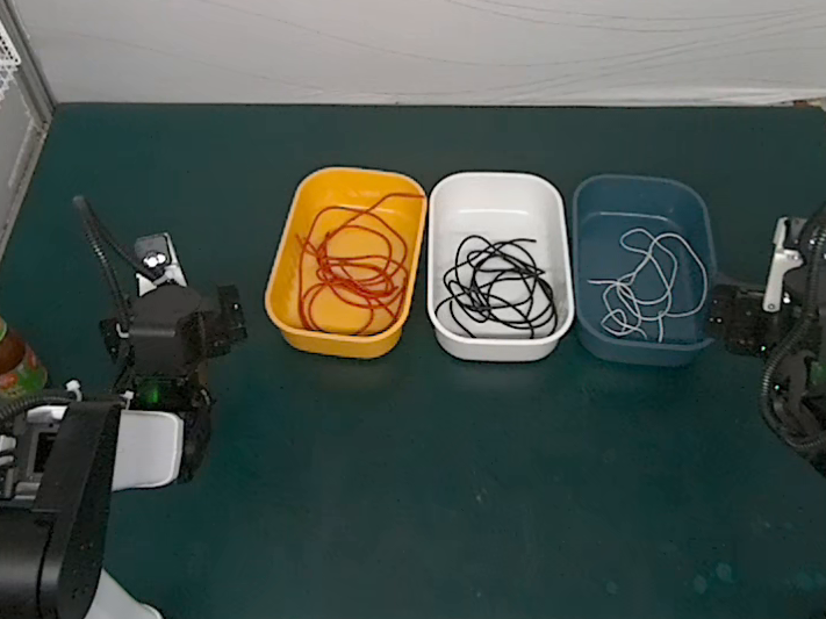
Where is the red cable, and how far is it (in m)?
(357, 268), 1.056 m
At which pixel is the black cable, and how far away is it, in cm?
(491, 281), 102.4 cm
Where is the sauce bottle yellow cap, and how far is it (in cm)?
(0, 358), 85.6 cm
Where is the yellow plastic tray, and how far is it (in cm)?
(344, 260), 105.7 cm
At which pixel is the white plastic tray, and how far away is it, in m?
(501, 243), 1.067 m
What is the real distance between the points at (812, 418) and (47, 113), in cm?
106.6
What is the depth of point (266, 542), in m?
0.852
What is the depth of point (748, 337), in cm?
82.6
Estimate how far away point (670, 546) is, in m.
0.848
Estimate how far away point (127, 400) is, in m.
0.643
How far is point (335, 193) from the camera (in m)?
1.067
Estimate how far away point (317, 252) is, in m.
1.063
